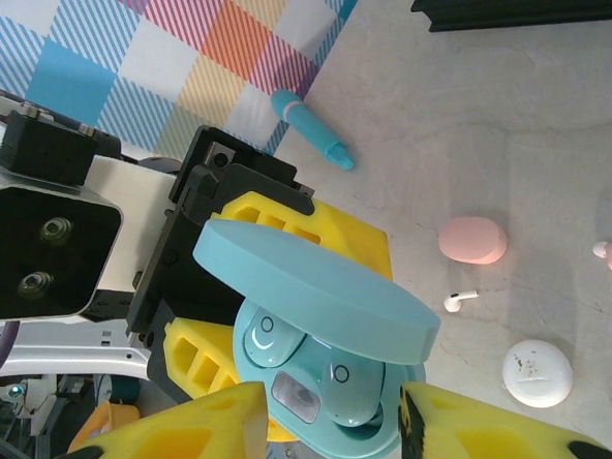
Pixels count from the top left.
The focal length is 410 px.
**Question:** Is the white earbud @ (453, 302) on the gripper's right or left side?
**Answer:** Hmm, right.

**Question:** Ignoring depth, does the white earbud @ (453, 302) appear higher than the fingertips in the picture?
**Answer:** Yes.

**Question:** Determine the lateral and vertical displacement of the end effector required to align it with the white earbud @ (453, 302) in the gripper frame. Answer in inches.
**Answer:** The gripper should go 4.5 in right and 5.4 in down.

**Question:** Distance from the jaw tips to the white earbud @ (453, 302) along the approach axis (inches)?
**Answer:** Around 9.7 in forward.

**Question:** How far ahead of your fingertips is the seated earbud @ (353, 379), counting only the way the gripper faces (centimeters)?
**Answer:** Something like 0.6 cm.

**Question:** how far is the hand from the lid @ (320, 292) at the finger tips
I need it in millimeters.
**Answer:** 33 mm, roughly.

